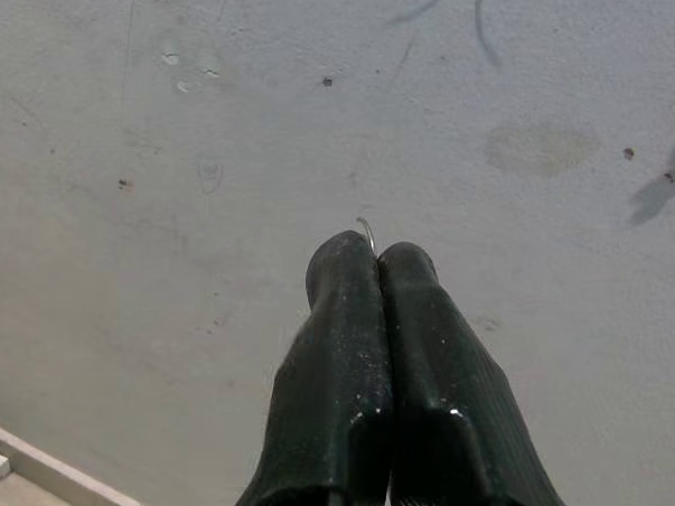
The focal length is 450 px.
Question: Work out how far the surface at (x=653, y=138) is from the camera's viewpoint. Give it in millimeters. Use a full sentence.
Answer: Relative to the camera, the surface at (x=653, y=138) sits at a depth of 343 mm.

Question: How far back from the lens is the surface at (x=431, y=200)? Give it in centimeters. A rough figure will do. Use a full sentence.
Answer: The range from the camera to the surface at (x=431, y=200) is 41 cm.

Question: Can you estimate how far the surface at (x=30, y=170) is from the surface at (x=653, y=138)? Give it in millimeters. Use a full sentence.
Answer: The Euclidean distance from the surface at (x=653, y=138) to the surface at (x=30, y=170) measures 623 mm.

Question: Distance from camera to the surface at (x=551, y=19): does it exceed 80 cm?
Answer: no

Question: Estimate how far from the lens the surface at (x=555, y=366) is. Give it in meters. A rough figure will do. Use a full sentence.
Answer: The range from the camera to the surface at (x=555, y=366) is 0.43 m.

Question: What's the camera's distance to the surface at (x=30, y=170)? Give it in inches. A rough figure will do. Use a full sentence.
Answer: The surface at (x=30, y=170) is at a depth of 20 in.

